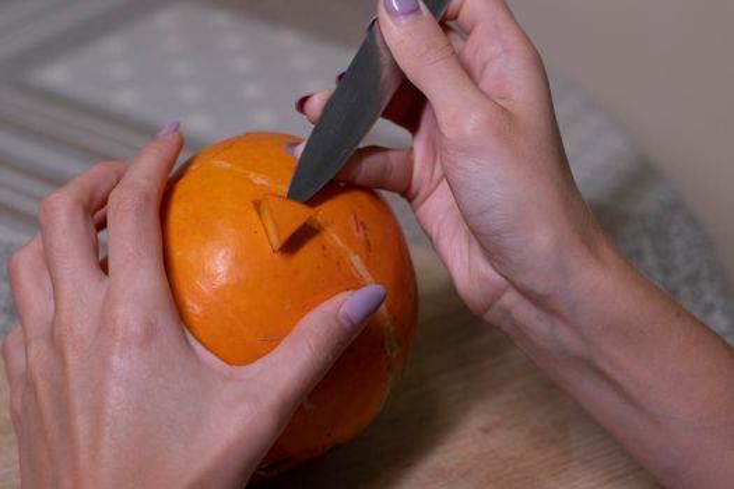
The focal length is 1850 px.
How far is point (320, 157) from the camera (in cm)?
75.9
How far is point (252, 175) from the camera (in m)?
0.770
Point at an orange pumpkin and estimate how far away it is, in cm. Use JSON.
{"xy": [288, 281], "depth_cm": 74.5}
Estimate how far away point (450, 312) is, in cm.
92.4
